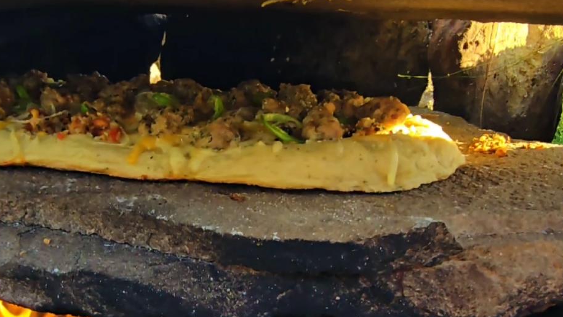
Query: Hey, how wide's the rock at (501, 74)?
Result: 9.8 cm
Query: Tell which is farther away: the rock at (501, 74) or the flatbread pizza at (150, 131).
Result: the rock
